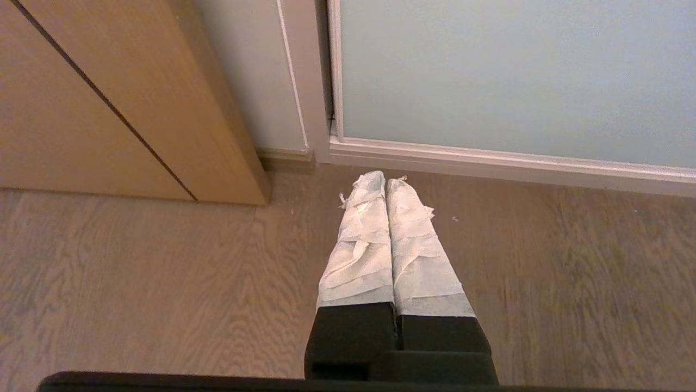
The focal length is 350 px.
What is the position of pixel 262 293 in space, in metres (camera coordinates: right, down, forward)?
(-0.166, 0.178, 0.680)

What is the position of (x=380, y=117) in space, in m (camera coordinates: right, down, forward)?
(0.061, -0.161, 0.676)

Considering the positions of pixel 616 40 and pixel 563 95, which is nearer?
pixel 616 40

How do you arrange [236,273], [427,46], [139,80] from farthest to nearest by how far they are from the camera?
[236,273] > [427,46] > [139,80]

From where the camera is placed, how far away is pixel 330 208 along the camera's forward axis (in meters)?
0.759

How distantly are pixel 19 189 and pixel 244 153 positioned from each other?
59.1 centimetres

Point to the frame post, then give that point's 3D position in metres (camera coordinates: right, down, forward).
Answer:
(305, 76), at (-0.070, -0.200, 0.564)

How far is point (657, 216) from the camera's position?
75.7 cm

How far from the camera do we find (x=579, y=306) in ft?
2.220

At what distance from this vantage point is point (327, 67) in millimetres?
593

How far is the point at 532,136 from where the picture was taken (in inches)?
26.95

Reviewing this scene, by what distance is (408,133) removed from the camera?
2.366 ft

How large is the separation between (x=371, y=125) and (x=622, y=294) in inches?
23.49

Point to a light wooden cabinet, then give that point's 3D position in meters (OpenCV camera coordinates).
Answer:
(108, 98), at (-0.311, -0.133, 0.450)

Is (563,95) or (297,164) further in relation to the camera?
(297,164)

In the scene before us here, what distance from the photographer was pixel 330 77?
628mm

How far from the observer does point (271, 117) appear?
651 millimetres

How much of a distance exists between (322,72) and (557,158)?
52.4cm

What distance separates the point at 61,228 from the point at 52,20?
1.778ft
